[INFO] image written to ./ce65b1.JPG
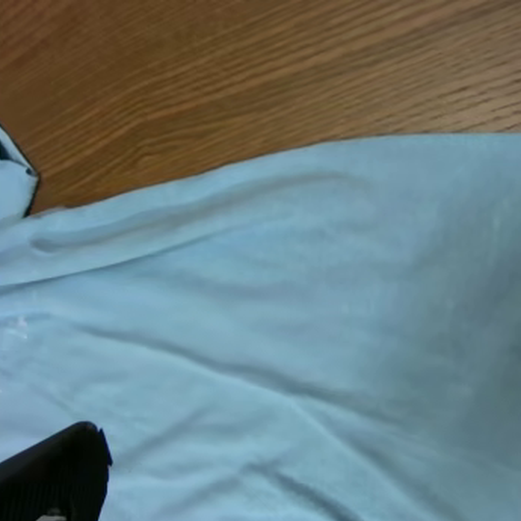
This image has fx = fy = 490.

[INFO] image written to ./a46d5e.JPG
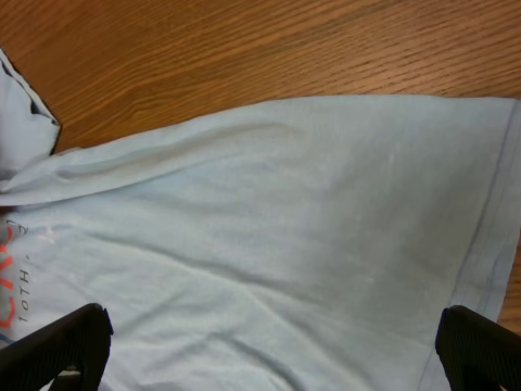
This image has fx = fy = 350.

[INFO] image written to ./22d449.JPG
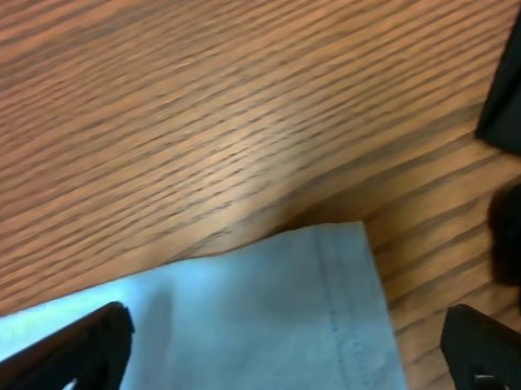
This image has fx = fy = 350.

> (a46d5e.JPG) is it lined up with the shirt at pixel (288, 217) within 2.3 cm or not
Nope
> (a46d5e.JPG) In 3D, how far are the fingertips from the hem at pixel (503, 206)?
Roughly 18.2 cm.
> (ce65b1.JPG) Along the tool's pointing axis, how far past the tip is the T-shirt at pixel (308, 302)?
16.9 cm.
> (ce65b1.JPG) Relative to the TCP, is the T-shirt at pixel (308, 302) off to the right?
Nope
